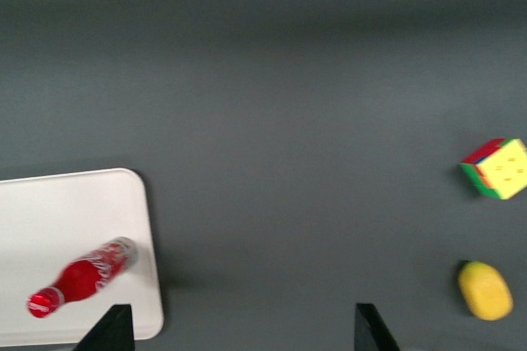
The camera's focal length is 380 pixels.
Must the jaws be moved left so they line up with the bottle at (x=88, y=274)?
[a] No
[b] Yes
b
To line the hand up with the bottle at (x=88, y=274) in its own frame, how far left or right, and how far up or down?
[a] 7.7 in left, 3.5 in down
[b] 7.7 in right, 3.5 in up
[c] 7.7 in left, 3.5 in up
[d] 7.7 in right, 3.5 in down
a
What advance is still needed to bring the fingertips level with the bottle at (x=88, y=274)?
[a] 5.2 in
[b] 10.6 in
b
